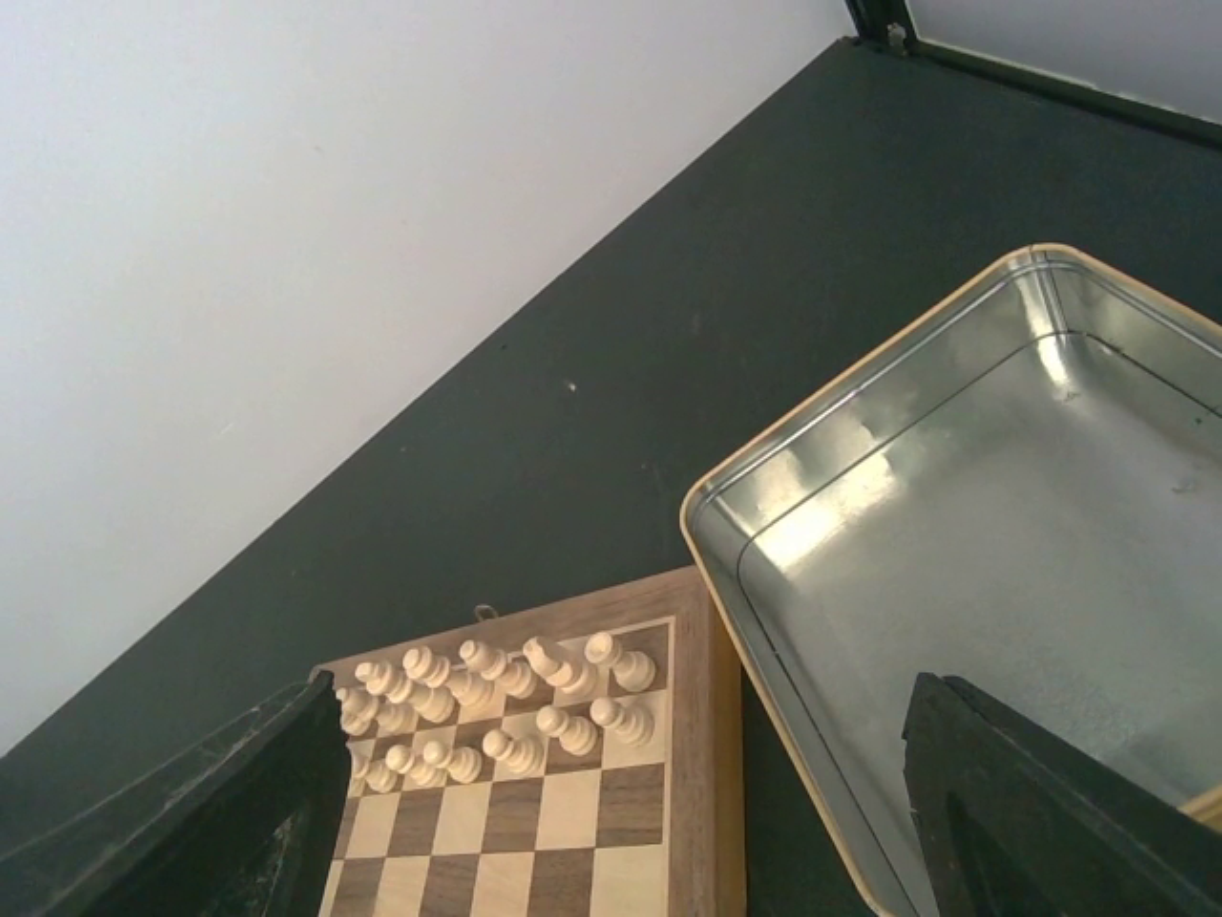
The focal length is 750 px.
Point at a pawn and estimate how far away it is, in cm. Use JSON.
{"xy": [569, 730], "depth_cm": 31.5}
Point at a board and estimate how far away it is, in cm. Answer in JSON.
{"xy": [621, 830], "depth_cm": 28.5}
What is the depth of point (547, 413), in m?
0.523
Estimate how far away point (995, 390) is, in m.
0.321
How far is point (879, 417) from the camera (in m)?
0.325
